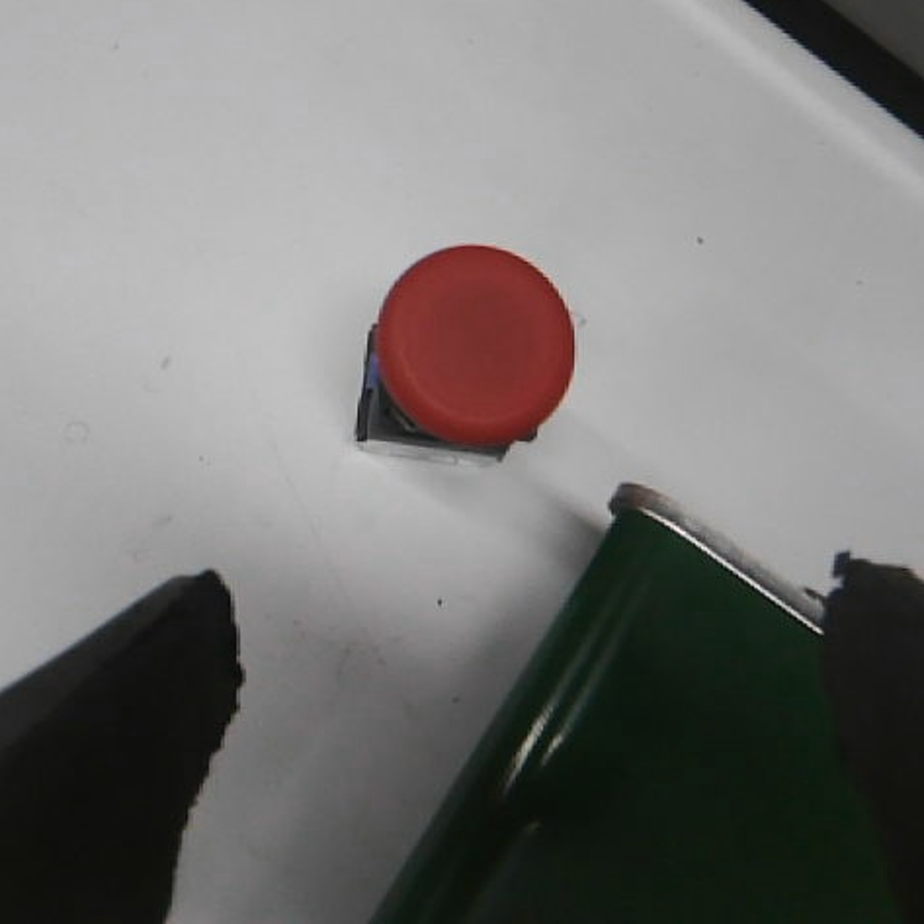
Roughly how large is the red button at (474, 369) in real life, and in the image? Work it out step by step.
Physical span ≈ 3.8 cm
Opposite edges: (474, 247), (474, 444)
Span in pixels = 444 - 247 = 197 px
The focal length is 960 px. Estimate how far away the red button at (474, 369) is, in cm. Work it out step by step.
Distance from the camera = focal length * physical span / span in pixels = 960 * 3.8 / 197 = 18.5 cm
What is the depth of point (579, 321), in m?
0.263
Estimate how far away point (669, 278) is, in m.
0.272
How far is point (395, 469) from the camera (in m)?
0.245
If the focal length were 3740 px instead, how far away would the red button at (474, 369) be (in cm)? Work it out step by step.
Distance from the camera = focal length * physical span / span in pixels = 3740 * 3.8 / 197 = 72.1 cm
